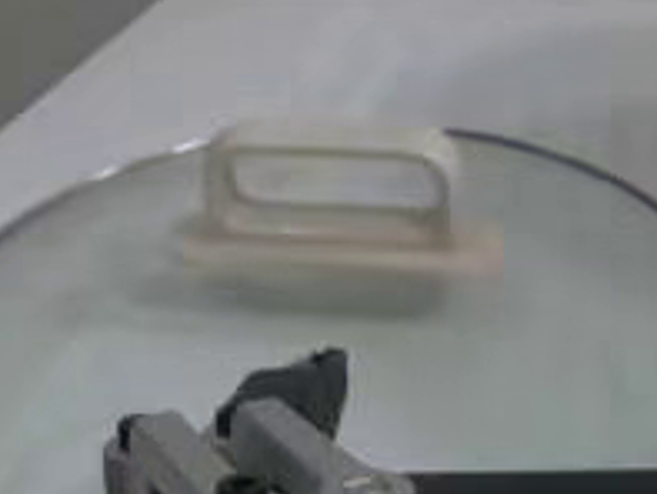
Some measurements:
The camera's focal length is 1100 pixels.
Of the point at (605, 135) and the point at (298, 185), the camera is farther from the point at (605, 135).
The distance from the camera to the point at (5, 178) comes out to 0.523 m.
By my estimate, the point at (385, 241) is 0.389 m from the camera.
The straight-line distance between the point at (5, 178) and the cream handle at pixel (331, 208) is 0.193 m.
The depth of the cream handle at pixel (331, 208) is 0.397 m.
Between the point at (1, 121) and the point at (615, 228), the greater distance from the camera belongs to the point at (1, 121).
